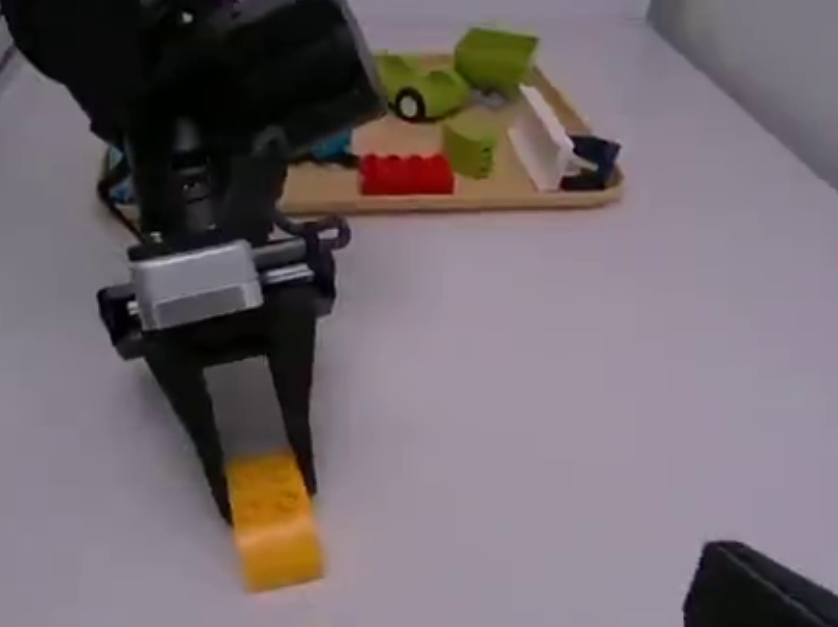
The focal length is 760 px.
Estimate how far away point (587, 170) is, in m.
0.53
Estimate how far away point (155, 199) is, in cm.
33.4
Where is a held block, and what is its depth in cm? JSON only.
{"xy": [273, 523], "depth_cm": 30.2}
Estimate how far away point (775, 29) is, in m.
0.67
